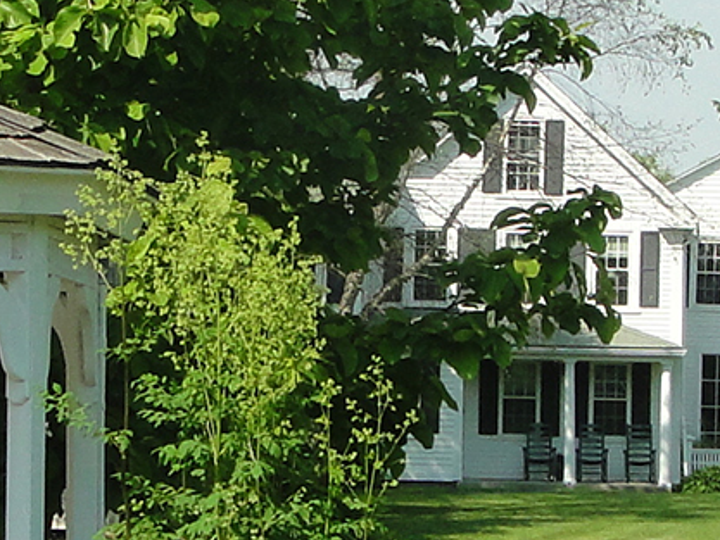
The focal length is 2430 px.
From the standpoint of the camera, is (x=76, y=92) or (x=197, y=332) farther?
(x=76, y=92)

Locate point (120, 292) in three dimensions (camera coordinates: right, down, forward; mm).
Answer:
(-746, 71, 7563)

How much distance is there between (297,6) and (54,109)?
1.14 metres

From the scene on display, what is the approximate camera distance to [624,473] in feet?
140

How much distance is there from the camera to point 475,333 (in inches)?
410

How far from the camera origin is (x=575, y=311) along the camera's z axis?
10.9m

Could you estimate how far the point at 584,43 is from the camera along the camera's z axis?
37.7ft

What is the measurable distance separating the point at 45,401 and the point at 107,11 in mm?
2237

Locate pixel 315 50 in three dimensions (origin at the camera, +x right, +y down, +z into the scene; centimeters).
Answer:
(-20, -98, 1099)

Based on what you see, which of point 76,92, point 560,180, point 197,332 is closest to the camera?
point 197,332

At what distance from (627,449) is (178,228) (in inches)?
1398

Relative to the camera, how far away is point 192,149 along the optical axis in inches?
399

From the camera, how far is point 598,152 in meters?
40.0

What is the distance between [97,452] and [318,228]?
6.87 feet

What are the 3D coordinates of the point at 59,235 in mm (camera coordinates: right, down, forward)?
(-1007, -115, 8156)

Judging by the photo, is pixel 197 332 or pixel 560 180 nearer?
pixel 197 332

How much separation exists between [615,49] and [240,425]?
2823 centimetres

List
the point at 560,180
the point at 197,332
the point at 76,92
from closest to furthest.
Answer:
the point at 197,332
the point at 76,92
the point at 560,180

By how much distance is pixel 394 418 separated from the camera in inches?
420

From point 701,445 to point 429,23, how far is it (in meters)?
32.7

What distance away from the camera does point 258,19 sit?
10.1 m

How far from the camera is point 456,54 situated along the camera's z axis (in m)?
11.0
